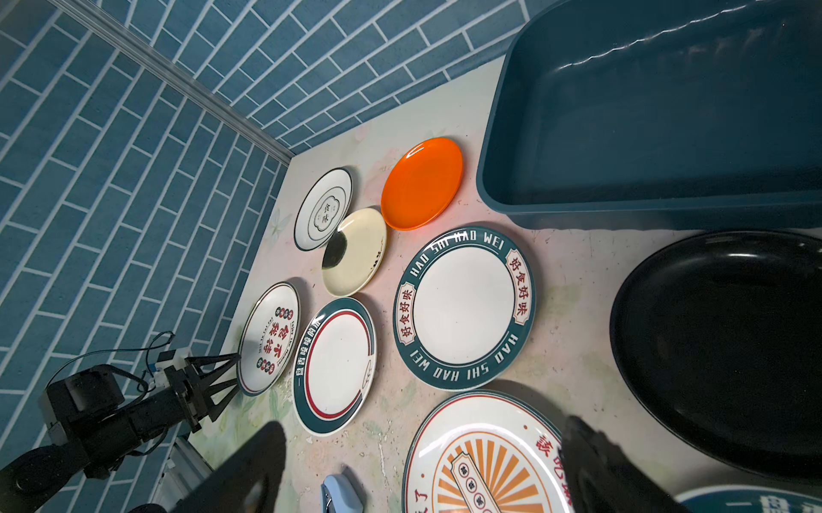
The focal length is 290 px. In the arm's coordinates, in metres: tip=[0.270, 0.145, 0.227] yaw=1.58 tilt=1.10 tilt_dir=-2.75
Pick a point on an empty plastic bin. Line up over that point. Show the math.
Empty plastic bin: at (623, 213)
Spot straight below the gripper: (560, 435)
Gap right in the picture ≈ 0.090 m
Gap up in the picture ≈ 0.138 m
Picture right, in the arm's axes = (cos(yaw), sin(yaw)) = (cos(1.58), sin(1.58)) = (-0.009, 1.000)
Picture up, in the arm's axes = (-sin(yaw), cos(yaw)) = (-1.000, -0.009)
Move = gap right · picture right + gap up · picture up = 0.090 · (-0.009, 1.000) + 0.138 · (-1.000, -0.009) = (-0.139, 0.089) m
Goal = tip + move = (0.270, 0.145) + (-0.139, 0.089) = (0.131, 0.234) m
Length of the move = √((-0.139)² + 0.089²) = 0.165 m
Lined up before moving (within 0.02 m)? 0.165 ≥ 0.02, so no
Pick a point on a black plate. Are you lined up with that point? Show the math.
Black plate: at (729, 346)
Spot straight below the gripper: (560, 435)
Gap right in the picture ≈ 0.124 m
Gap up in the picture ≈ 0.050 m
Picture right, in the arm's axes = (cos(yaw), sin(yaw)) = (cos(1.58), sin(1.58)) = (-0.009, 1.000)
Picture up, in the arm's axes = (-sin(yaw), cos(yaw)) = (-1.000, -0.009)
Move = gap right · picture right + gap up · picture up = 0.124 · (-0.009, 1.000) + 0.050 · (-1.000, -0.009) = (-0.051, 0.124) m
Goal = tip + move = (0.270, 0.145) + (-0.051, 0.124) = (0.219, 0.269) m
Length of the move = √((-0.051)² + 0.124²) = 0.134 m
Lined up (within 0.02 m)? 0.134 ≥ 0.02, so no
